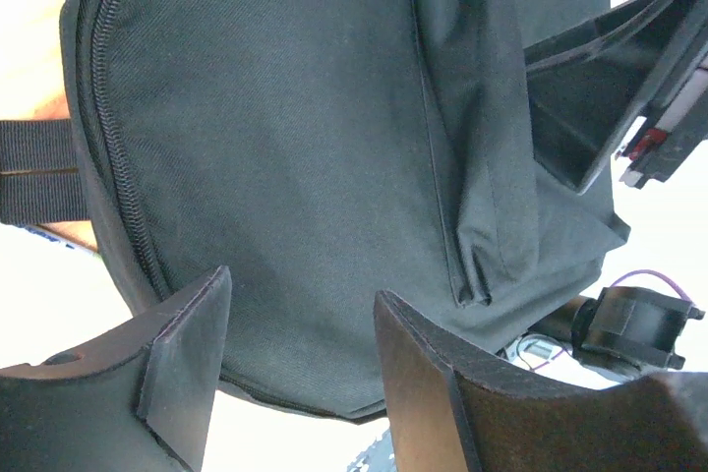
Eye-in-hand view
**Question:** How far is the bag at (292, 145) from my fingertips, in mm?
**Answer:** approx 79 mm

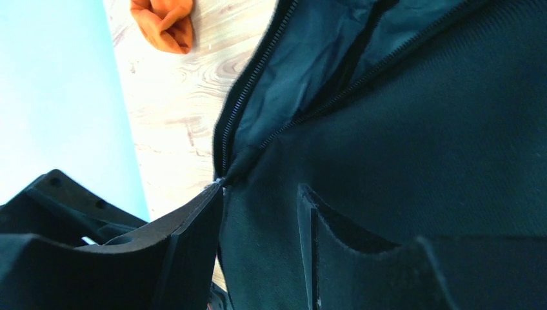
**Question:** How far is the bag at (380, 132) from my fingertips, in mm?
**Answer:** approx 67 mm

